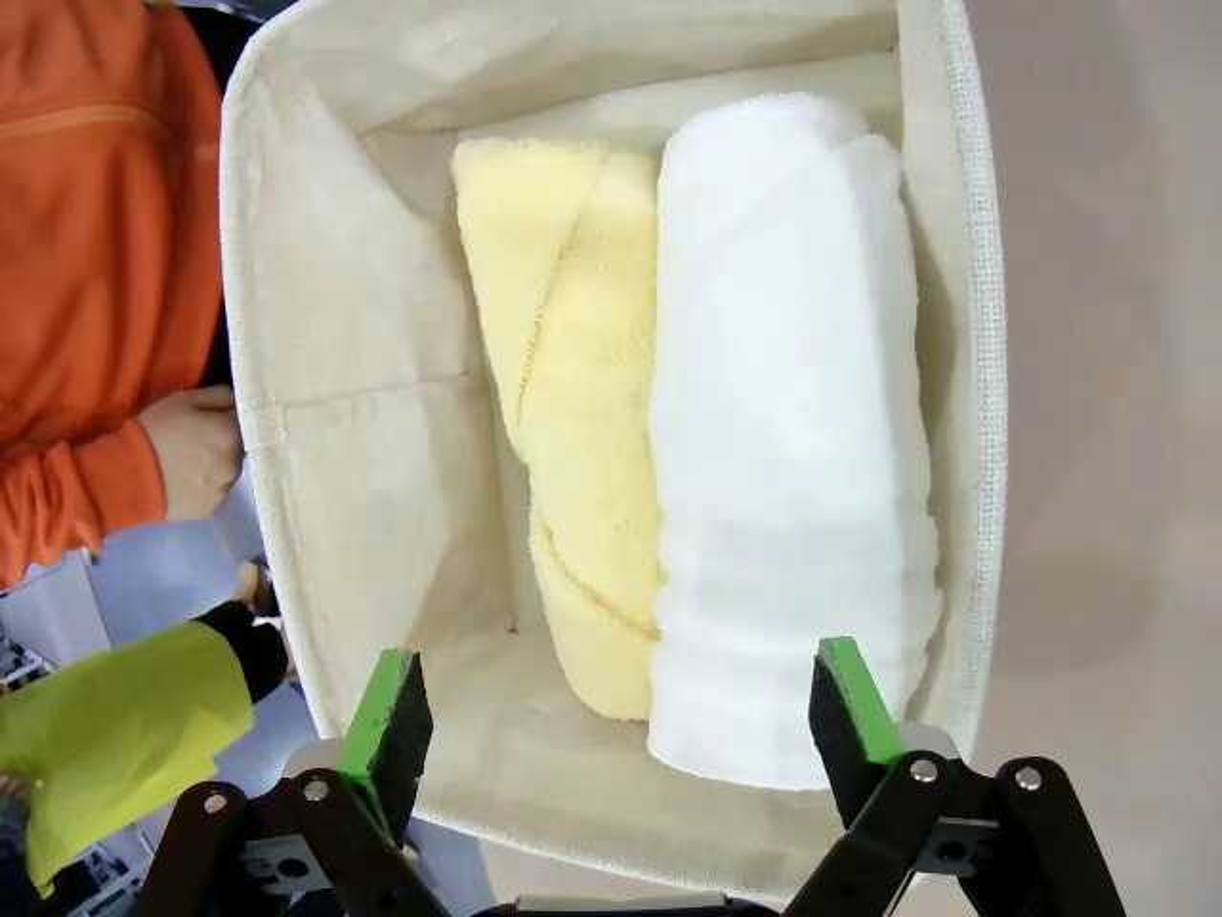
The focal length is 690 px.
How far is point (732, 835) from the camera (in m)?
0.20
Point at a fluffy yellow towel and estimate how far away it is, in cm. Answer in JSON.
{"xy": [558, 218], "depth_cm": 22.7}
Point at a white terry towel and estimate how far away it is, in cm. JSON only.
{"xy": [791, 453], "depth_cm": 18.6}
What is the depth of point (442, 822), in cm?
22.5
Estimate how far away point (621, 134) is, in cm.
27.0
